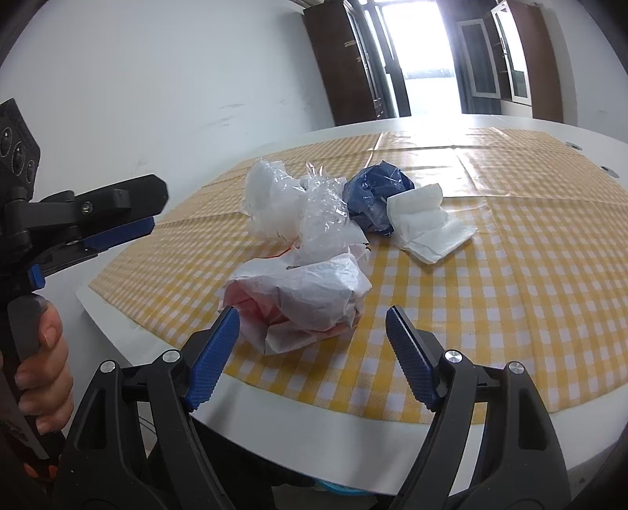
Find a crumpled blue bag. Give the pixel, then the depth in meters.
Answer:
(376, 195), 0.242 meters

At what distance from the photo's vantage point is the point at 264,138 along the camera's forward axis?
1.277 m

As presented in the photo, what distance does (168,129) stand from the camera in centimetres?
73.8

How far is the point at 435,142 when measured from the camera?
506 mm

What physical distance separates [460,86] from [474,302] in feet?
10.573

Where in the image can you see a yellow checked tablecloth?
(529,251)

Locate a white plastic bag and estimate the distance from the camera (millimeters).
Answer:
(271,204), 253 millimeters

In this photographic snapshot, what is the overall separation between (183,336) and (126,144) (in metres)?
0.790

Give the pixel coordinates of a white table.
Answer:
(298, 411)

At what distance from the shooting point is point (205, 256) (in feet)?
1.102

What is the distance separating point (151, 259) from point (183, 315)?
242 millimetres

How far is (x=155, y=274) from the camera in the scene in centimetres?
34.1

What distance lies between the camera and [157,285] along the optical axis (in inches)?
12.05

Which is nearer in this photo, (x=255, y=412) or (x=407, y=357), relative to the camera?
(x=407, y=357)

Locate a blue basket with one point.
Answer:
(337, 488)

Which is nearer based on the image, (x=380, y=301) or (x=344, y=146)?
(x=380, y=301)

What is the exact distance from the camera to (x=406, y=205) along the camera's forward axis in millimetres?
226

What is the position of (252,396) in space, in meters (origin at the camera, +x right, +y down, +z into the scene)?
(-0.043, 0.103, 0.143)

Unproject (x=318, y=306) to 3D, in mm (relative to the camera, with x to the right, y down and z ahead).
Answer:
(3, 32, 132)

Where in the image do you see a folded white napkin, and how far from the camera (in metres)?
(427,223), 0.229 metres

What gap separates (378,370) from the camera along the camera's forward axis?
0.139 meters

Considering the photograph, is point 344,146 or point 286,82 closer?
point 344,146

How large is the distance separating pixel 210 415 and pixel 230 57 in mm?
1499
